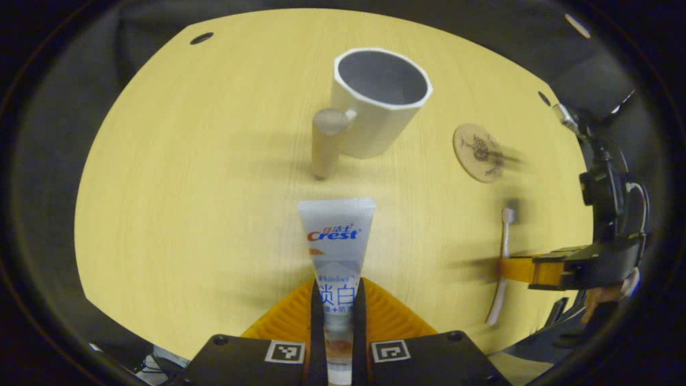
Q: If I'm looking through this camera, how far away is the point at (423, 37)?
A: approximately 0.325 m
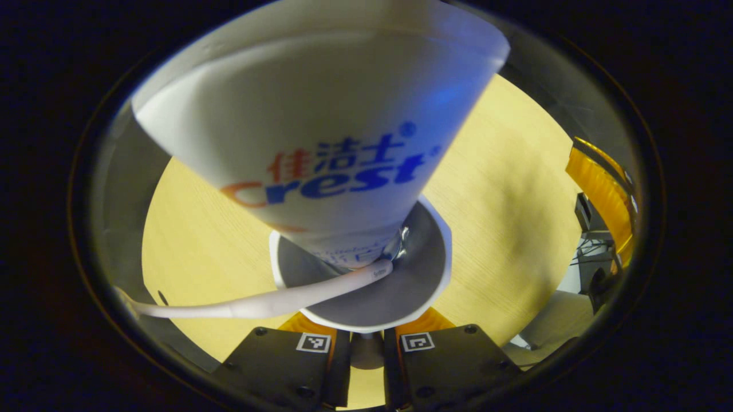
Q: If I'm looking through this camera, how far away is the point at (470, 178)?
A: approximately 0.223 m
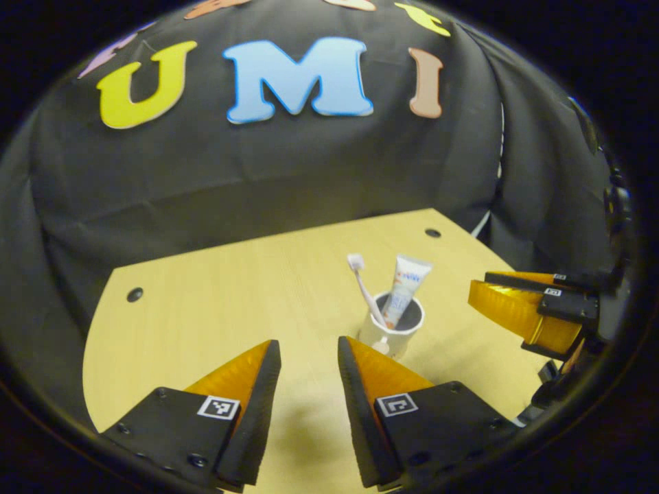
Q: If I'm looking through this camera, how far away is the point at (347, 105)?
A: approximately 0.516 m
